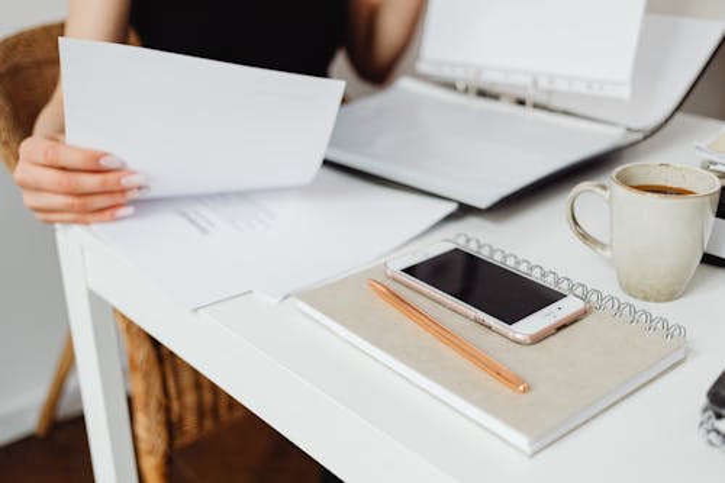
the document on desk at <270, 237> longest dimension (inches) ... 11.1
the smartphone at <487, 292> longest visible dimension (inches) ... 5.3
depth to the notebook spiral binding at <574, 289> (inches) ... 34.6
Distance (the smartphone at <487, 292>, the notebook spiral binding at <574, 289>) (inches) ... 3.1
